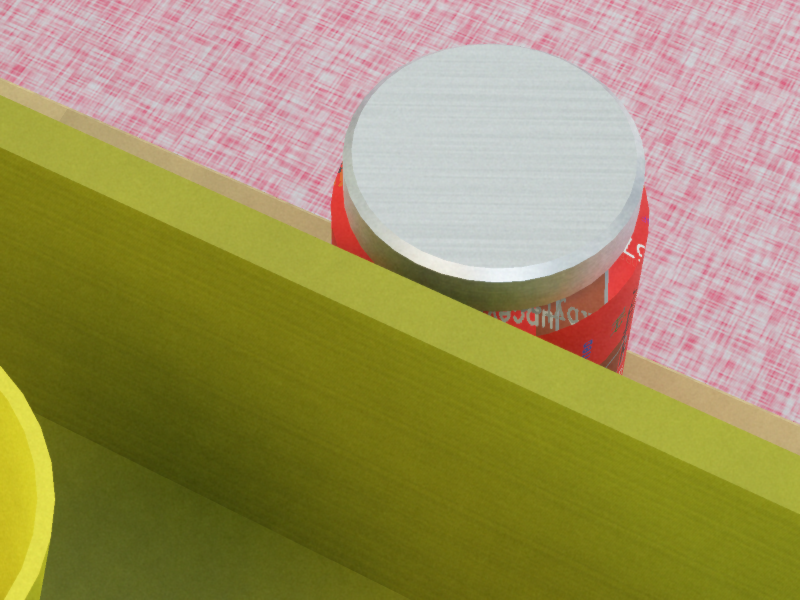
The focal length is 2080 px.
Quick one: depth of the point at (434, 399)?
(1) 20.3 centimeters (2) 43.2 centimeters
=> (2)
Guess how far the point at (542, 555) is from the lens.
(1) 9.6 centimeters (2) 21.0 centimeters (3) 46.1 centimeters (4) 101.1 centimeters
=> (3)
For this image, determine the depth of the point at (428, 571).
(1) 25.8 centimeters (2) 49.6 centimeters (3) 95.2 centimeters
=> (2)
